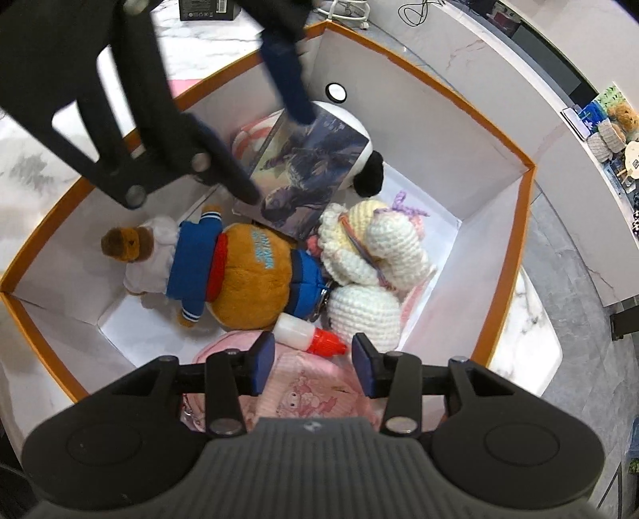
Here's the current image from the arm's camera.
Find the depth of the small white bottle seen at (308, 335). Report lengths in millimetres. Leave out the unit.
188

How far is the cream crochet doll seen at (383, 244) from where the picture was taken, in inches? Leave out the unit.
7.3

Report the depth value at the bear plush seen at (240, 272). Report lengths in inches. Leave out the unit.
7.0

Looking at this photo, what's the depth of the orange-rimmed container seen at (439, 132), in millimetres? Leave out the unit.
223

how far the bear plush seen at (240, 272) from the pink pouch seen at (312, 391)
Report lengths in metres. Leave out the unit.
0.088

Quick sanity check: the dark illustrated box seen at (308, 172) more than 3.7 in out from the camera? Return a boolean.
True

